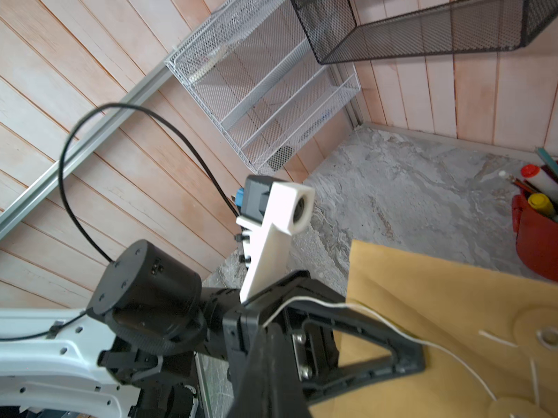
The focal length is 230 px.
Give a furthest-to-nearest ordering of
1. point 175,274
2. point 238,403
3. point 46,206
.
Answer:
point 46,206, point 175,274, point 238,403

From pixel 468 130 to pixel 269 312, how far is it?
0.58 metres

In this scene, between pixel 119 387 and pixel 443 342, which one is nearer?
pixel 443 342

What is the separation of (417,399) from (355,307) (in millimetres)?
52

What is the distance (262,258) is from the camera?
16.2 centimetres

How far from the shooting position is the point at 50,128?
43.9 cm

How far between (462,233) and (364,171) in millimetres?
254

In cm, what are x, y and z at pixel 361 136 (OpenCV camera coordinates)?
(24.0, -19.9, 69.0)

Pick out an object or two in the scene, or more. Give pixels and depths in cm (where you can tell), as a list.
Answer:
- bag [473, 307]: 11.6 cm
- white closure string [414, 339]

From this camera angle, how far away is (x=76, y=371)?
0.694ft

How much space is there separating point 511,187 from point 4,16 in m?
0.88

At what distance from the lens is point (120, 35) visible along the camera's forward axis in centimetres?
43.7

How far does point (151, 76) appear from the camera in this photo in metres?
0.46

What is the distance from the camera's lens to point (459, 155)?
0.49m

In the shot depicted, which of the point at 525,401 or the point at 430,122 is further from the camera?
the point at 430,122

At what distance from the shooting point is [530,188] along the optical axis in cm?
27.8

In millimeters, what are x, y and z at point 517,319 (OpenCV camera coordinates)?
(104, 45, 107)

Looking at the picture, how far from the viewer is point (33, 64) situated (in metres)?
0.40
